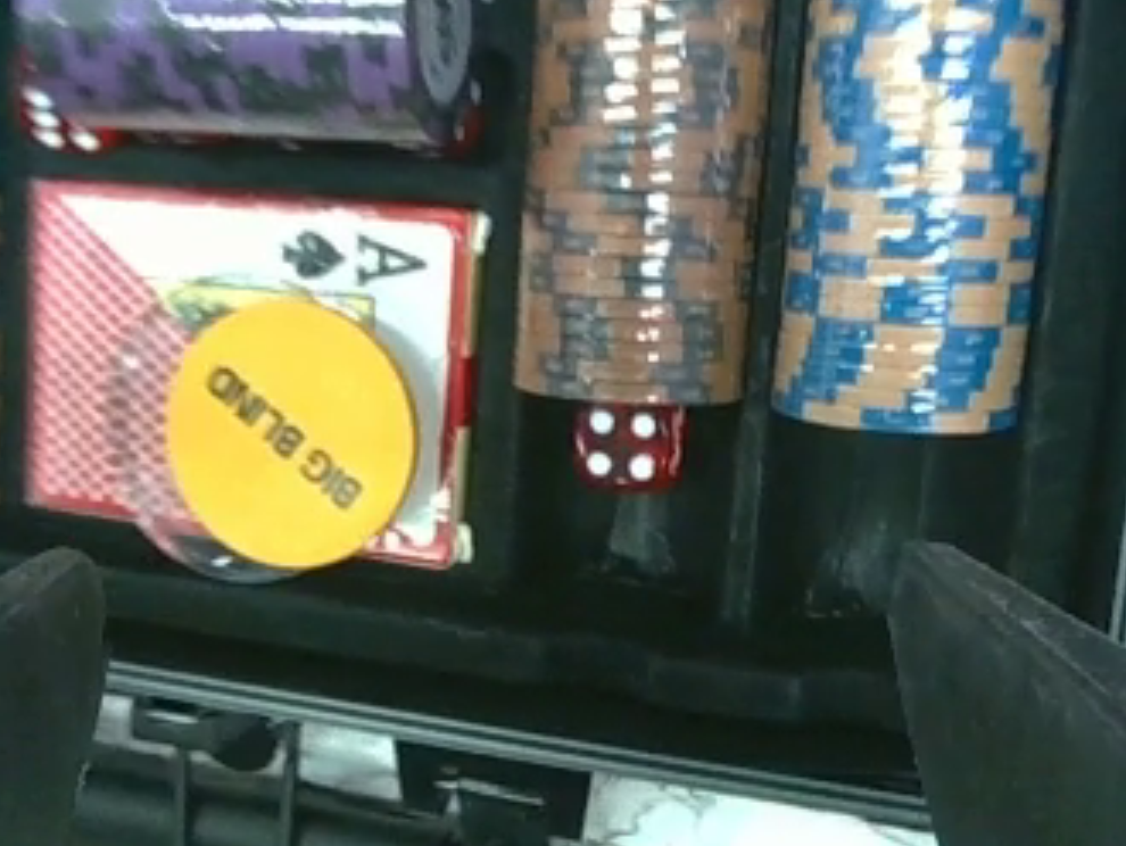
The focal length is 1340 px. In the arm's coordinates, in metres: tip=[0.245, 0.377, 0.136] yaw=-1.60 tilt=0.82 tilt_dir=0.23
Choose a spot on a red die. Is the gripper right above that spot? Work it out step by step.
Red die: at (626, 441)
Going straight down, the gripper lands at: (661, 474)
Gap right in the picture ≈ -0.005 m
Gap up in the picture ≈ 0.006 m
Picture right, in the arm's axes = (cos(yaw), sin(yaw)) = (cos(-1.60), sin(-1.60)) = (-0.029, -1.000)
Picture up, in the arm's axes = (-sin(yaw), cos(yaw)) = (1.000, -0.029)
Move = gap right * picture right + gap up * picture up = -0.005 * (-0.029, -1.000) + 0.006 * (1.000, -0.029) = (0.006, 0.005) m
Target = tip + move = (0.245, 0.377) + (0.006, 0.005) = (0.251, 0.382) m
Length of the move = sqrt(0.006^2 + 0.005^2) = 0.008 m
Lined up (within 0.02 m)? 0.008 < 0.02, so yes
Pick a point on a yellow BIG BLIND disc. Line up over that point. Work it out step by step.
Yellow BIG BLIND disc: at (291, 417)
Going straight down, the gripper lands at: (661, 474)
Gap right in the picture ≈ -0.062 m
Gap up in the picture ≈ 0.011 m
Picture right, in the arm's axes = (cos(yaw), sin(yaw)) = (cos(-1.60), sin(-1.60)) = (-0.029, -1.000)
Picture up, in the arm's axes = (-sin(yaw), cos(yaw)) = (1.000, -0.029)
Move = gap right * picture right + gap up * picture up = -0.062 * (-0.029, -1.000) + 0.011 * (1.000, -0.029) = (0.013, 0.062) m
Target = tip + move = (0.245, 0.377) + (0.013, 0.062) = (0.258, 0.439) m
Length of the move = sqrt(0.013^2 + 0.062^2) = 0.063 m
Lined up already (within 0.02 m)? 0.063 >= 0.02, so no
